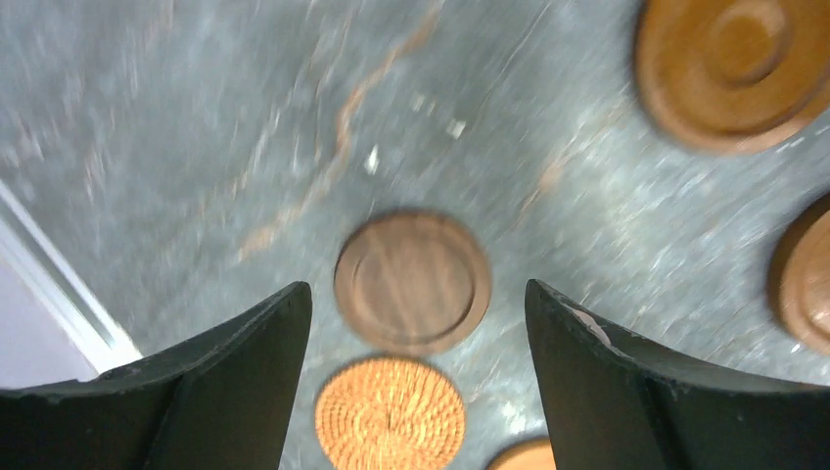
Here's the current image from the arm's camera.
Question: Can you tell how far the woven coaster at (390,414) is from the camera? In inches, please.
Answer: 10.6 inches.

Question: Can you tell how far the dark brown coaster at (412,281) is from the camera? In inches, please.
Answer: 9.6 inches.

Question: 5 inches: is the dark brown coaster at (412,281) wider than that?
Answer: No.

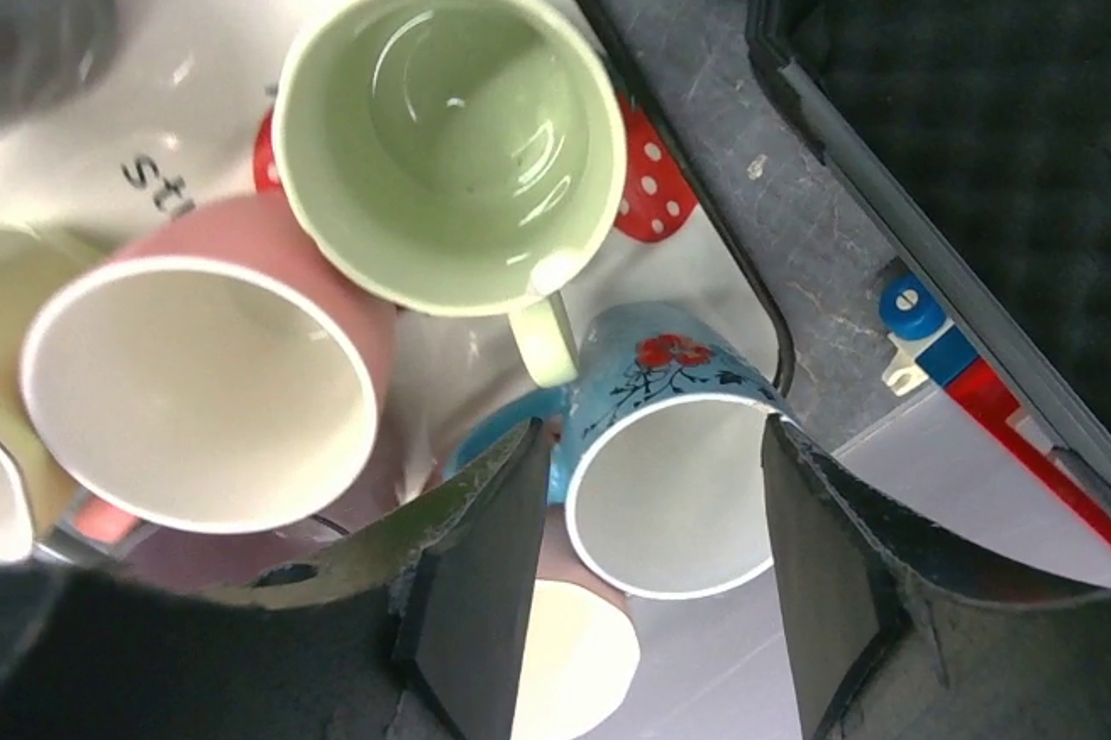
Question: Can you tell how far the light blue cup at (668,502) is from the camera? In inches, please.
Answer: 10.6 inches.

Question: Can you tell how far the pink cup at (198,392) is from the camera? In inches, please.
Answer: 9.0 inches.

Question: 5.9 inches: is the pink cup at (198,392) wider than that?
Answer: No.

